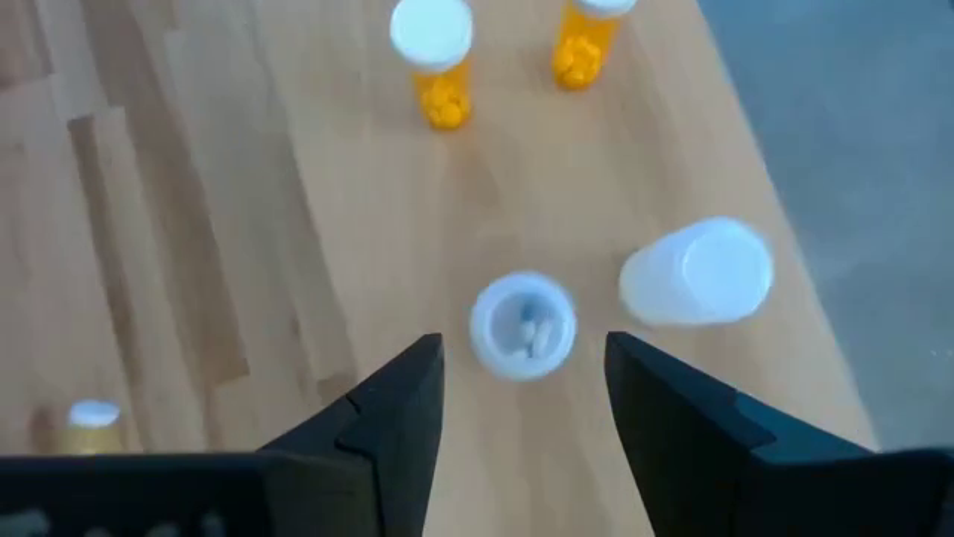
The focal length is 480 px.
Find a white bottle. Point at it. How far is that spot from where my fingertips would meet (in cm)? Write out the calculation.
Where the fingertips would meet: pixel (532, 350), depth ≈ 10.9 cm
White bottle: pixel (696, 278), depth ≈ 14.3 cm
Forward = object depth - fingertip depth = 14.3 - 10.9 = 3.4 cm
Right of the fingertips ≈ 5.2 cm
Down from the fingertips ≈ -1.6 cm
Total distance = sqrt(forward^2 + right^2 + down^2) = sqrt(3.4^2 + 5.2^2 + (-1.6)^2) = 6.4 cm
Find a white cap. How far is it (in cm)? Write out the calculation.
Position in the image: (433, 23)
Edge pixels: (391, 36), (471, 36)
Size in the image = 471 - 391 = 80 px
Physical size ≈ 2.6 cm
Depth = focal length * physical size / size in the image = 480 * 2.6 / 80 = 15.6 cm
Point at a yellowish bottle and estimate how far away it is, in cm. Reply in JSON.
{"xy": [571, 61], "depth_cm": 20.6}
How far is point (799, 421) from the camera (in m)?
0.065
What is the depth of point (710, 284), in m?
0.143
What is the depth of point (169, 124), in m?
0.369
